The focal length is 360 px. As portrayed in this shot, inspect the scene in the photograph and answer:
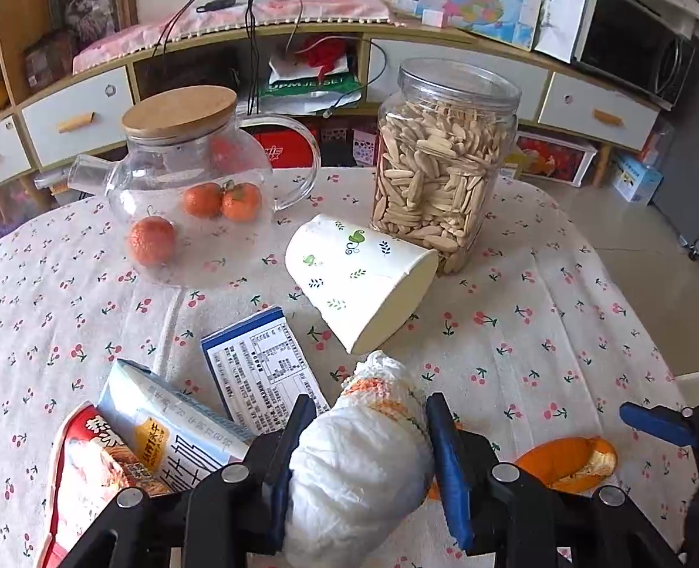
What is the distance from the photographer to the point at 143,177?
21.0cm

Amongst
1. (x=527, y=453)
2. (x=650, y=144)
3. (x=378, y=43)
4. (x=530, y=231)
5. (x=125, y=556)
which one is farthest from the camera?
(x=650, y=144)

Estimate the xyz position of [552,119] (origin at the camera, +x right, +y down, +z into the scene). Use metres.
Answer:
(0.566, -0.486, 0.840)

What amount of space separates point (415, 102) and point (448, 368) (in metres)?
0.176

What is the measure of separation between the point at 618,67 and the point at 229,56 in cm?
102.7

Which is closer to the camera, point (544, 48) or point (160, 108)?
point (160, 108)

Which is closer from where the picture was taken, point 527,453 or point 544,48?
point 527,453

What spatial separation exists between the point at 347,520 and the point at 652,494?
25.5 cm

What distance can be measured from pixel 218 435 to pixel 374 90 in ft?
2.721

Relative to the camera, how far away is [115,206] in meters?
0.222

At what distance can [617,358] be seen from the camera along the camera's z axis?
0.237 meters

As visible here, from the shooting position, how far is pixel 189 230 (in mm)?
303

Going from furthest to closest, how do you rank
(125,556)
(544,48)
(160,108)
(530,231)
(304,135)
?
(544,48)
(530,231)
(304,135)
(160,108)
(125,556)

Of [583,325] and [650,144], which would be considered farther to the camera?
[650,144]

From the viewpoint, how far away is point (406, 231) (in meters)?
0.278

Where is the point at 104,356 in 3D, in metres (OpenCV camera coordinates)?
(-0.184, 0.049, 0.221)

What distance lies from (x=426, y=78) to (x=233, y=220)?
19.9 cm

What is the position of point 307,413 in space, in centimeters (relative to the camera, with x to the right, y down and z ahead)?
(-1.3, 3.8, 10.3)

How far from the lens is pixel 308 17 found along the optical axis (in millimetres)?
645

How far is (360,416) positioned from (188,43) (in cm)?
87.9

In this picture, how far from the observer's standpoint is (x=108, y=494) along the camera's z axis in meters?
0.119

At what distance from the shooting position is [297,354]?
0.211 m

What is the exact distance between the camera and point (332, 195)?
0.348m
